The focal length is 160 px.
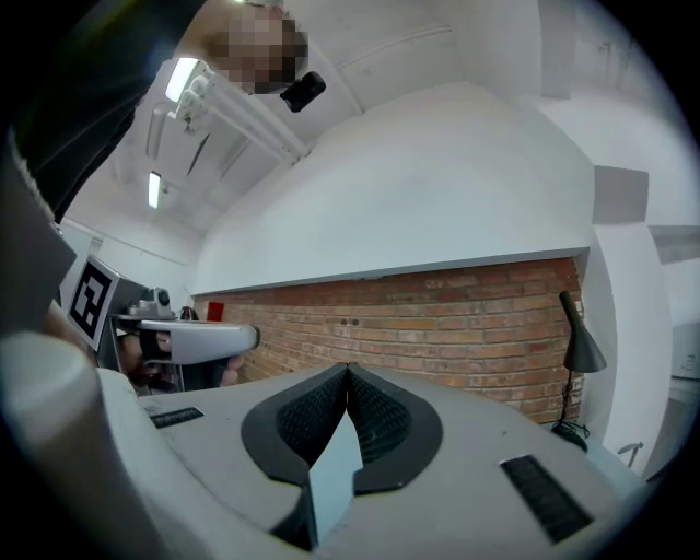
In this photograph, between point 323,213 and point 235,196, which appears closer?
point 323,213

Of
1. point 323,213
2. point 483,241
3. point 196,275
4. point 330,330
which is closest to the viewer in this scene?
point 483,241

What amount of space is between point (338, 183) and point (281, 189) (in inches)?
32.12

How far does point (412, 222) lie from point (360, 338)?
0.607m

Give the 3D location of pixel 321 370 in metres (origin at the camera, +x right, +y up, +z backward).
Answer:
(-0.019, -0.057, -0.097)

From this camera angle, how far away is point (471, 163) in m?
0.580

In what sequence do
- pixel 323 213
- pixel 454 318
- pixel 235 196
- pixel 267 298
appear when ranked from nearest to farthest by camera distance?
pixel 454 318
pixel 323 213
pixel 267 298
pixel 235 196

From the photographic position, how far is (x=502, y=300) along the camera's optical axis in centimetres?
52.6

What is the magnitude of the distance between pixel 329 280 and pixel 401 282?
1.278ft

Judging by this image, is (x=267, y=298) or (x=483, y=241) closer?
(x=483, y=241)

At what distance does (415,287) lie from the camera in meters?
0.737

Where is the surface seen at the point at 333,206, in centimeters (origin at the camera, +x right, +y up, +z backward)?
(-10.8, 46.4, -97.5)

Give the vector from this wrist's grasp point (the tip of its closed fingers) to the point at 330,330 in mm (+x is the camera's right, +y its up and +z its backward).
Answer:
(-105, -233, -810)

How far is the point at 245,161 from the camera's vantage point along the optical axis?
5.677 feet

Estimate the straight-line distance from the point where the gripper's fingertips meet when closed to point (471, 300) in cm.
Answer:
70.5

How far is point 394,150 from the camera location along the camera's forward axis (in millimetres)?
847

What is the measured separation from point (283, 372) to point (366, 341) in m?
0.684

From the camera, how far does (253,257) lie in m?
1.387

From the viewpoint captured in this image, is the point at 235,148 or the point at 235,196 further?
the point at 235,196

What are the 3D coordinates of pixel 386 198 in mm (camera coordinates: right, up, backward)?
(183, 417, -778)

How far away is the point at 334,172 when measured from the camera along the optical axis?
3.556ft

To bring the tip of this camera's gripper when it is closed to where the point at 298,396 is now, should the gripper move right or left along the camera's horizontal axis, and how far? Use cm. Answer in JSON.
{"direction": "left", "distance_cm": 1.8}

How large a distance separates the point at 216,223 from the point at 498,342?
462.9 centimetres

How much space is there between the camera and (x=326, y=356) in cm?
88.8

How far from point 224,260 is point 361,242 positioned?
202.5 centimetres

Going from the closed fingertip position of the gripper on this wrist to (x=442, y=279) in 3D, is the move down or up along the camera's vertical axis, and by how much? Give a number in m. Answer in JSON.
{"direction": "up", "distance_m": 0.059}

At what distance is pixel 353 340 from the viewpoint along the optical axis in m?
0.828
